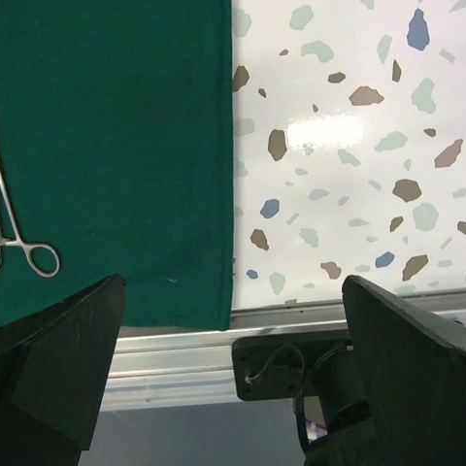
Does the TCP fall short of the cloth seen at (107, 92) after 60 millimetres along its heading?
Yep
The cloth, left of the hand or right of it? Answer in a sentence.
For the cloth, it's left.
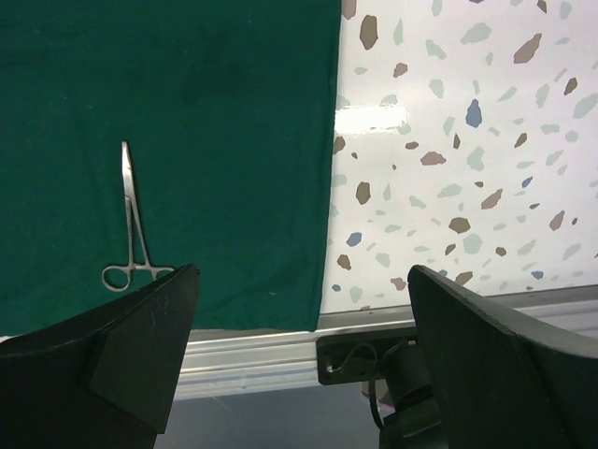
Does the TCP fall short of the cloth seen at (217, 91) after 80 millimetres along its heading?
Yep
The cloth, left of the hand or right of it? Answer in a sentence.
For the cloth, it's left.
